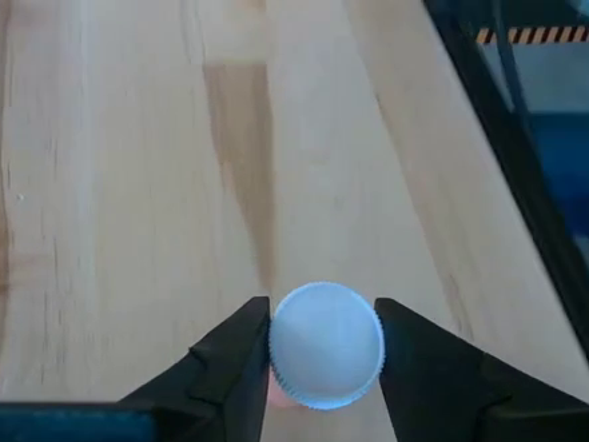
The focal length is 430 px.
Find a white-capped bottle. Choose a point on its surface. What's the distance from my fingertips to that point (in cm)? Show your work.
Where the fingertips would meet: at (330, 319), depth ≈ 11.0 cm
White-capped bottle: at (325, 345), depth ≈ 9.0 cm
Forward = object depth - fingertip depth = 9.0 - 11.0 = -2.0 cm
Right of the fingertips ≈ -0.3 cm
Down from the fingertips ≈ 0.2 cm
Straight-line distance = √(forward² + right² + down²) = √((-2.0)² + (-0.3)² + 0.2²) = 2.0 cm
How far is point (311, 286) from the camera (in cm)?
9.4
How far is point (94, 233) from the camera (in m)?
0.164
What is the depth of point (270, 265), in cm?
17.1
